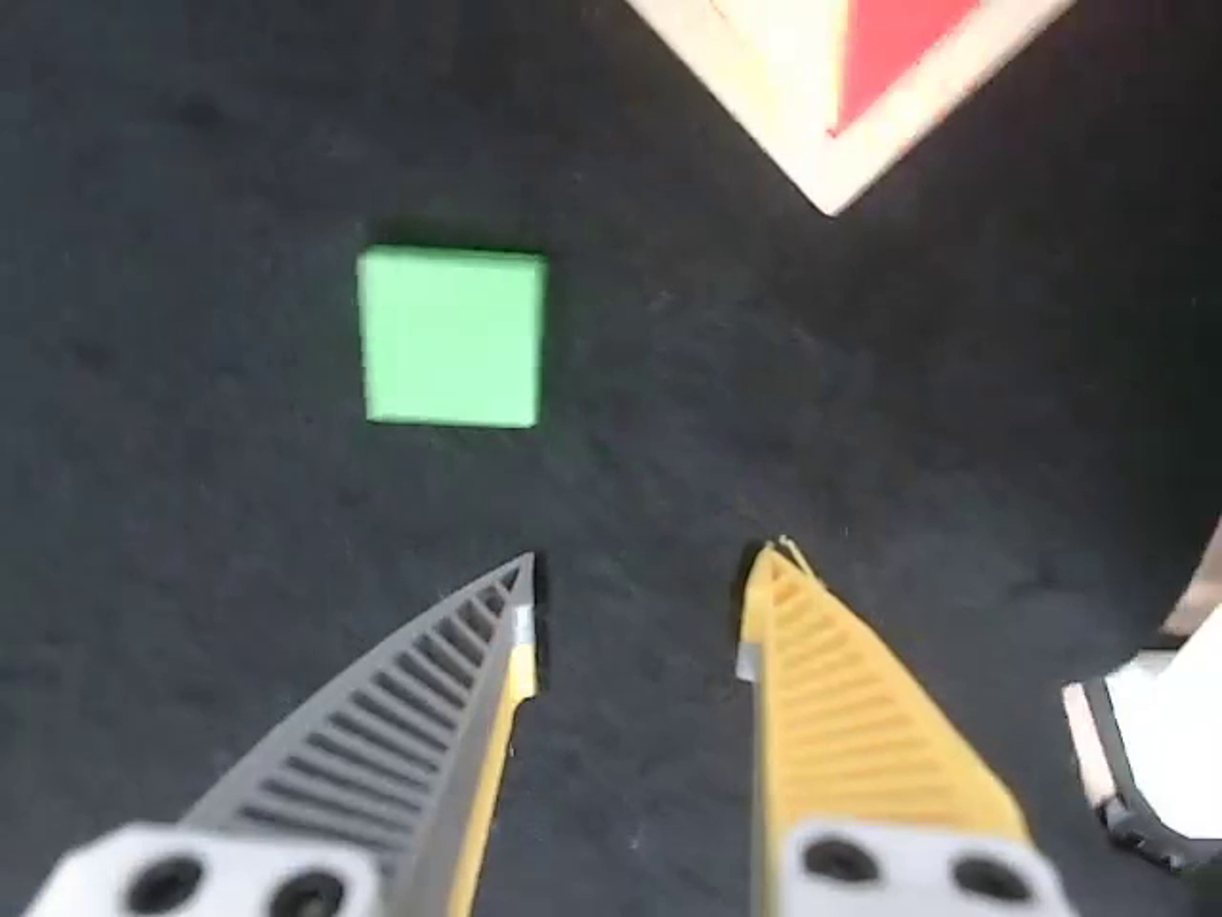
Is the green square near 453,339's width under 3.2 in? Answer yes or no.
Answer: Yes.
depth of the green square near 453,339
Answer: It's 17.5 cm away.
